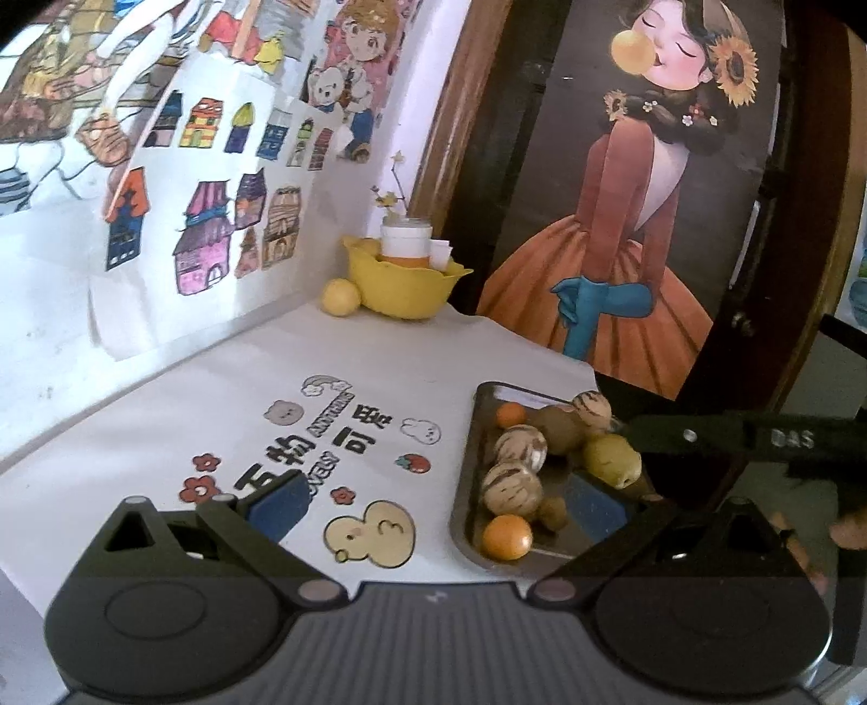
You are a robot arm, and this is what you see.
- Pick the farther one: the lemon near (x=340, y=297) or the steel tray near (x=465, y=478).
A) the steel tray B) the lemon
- B) the lemon
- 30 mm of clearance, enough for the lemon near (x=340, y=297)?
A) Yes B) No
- B) No
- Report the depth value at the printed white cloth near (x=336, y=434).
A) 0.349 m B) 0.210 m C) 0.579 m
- A) 0.349 m
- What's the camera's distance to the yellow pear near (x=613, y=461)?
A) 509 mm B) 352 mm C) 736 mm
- B) 352 mm
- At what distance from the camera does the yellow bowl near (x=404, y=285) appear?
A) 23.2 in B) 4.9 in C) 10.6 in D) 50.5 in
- A) 23.2 in
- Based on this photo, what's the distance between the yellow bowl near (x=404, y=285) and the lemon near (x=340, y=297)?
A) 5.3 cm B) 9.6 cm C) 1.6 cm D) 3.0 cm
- B) 9.6 cm
